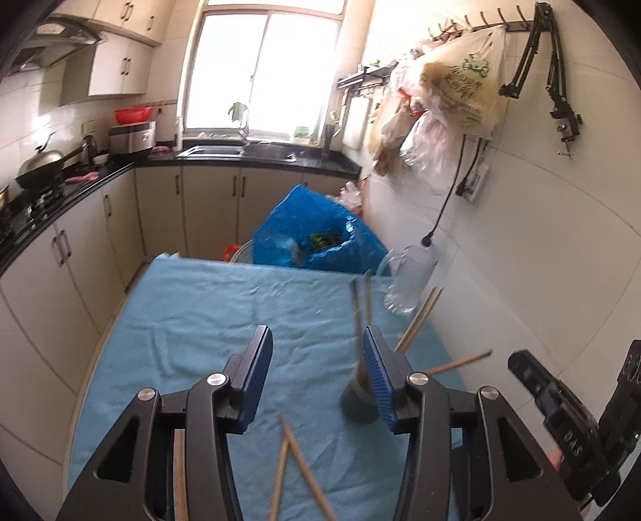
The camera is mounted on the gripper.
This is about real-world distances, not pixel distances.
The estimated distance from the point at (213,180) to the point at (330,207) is 0.862 m.
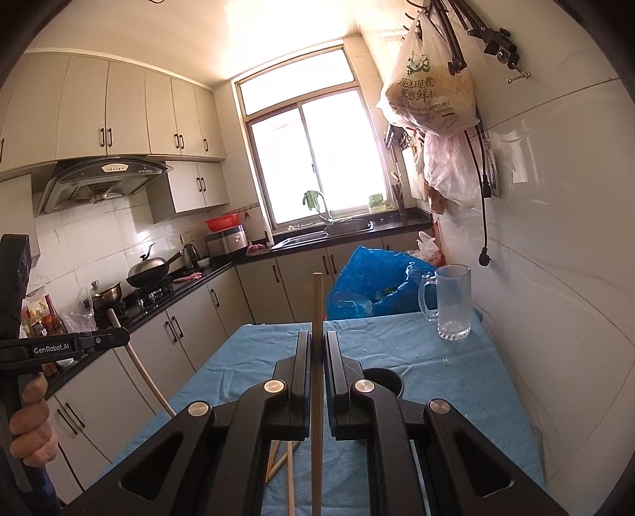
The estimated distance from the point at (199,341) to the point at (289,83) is 2.341 m.
